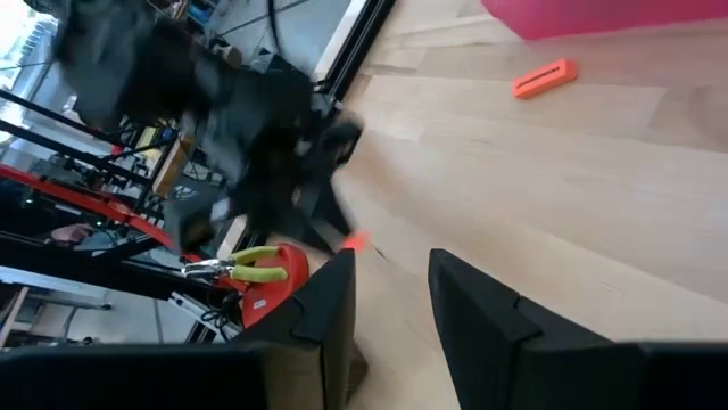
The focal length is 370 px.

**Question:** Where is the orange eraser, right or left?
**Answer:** Right

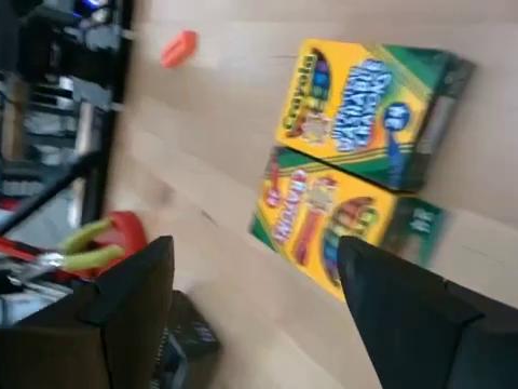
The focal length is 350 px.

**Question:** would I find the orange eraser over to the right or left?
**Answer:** Left

